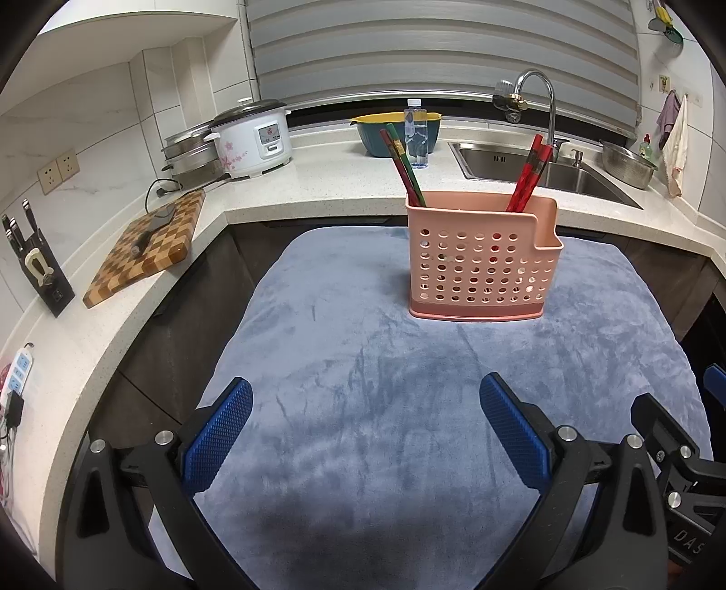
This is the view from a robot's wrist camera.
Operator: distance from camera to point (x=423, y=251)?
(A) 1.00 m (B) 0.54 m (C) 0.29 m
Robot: (C)
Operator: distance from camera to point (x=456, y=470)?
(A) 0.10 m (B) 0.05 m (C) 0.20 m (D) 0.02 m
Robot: (C)
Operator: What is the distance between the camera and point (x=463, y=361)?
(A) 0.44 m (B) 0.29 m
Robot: (B)
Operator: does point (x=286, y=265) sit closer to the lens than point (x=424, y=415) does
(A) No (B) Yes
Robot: (A)
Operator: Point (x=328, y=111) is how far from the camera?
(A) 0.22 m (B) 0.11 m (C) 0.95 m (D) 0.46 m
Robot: (C)
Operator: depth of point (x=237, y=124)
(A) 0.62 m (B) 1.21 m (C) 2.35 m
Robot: (A)
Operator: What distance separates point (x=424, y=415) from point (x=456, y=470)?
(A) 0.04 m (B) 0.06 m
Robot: (B)
